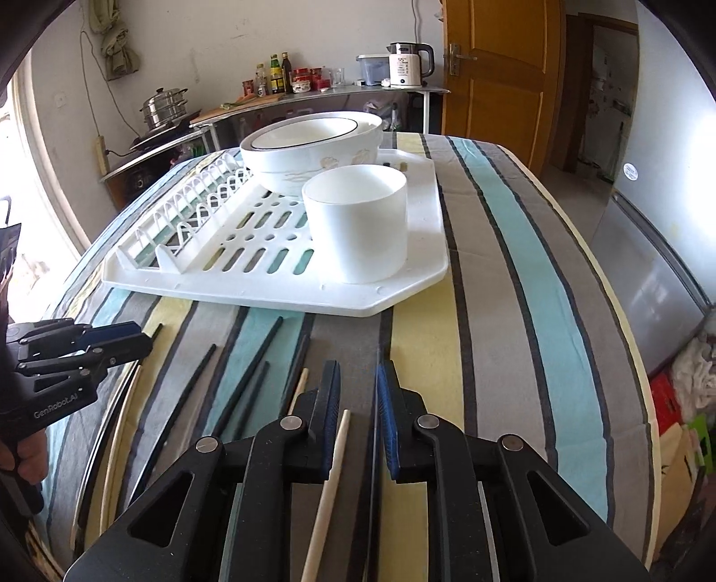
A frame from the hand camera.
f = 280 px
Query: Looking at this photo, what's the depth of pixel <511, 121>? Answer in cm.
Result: Approx. 114 centimetres.
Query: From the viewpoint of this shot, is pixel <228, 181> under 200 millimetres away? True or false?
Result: False.
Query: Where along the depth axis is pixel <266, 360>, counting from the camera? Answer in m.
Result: Approx. 0.16 metres.
